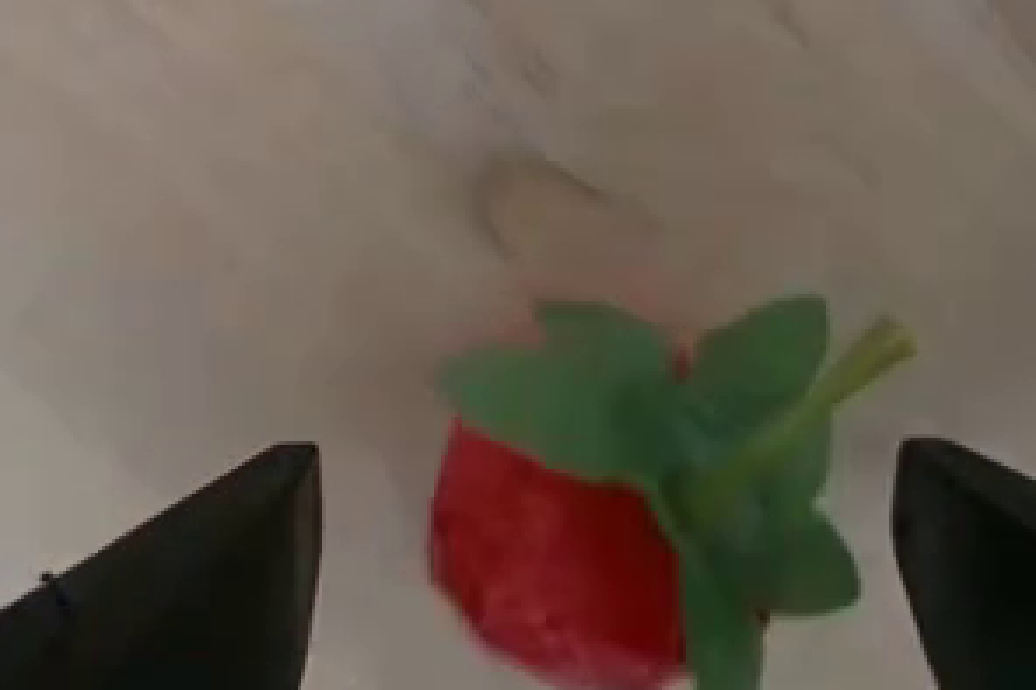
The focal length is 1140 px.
Input: The strawberry: how wide in centimetres?
Output: 2.2 centimeters
Input: How far away from the viewer does the strawberry sit in centimetres?
Output: 9.0 centimeters
